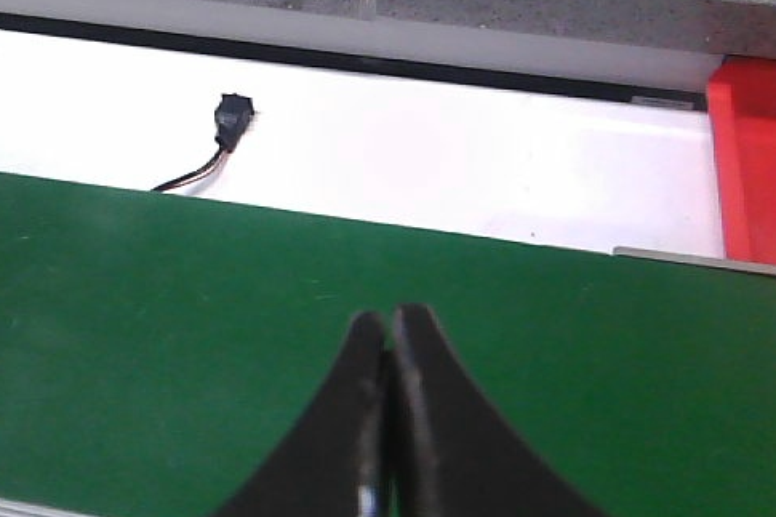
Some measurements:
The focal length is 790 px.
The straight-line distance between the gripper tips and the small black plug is 41cm.
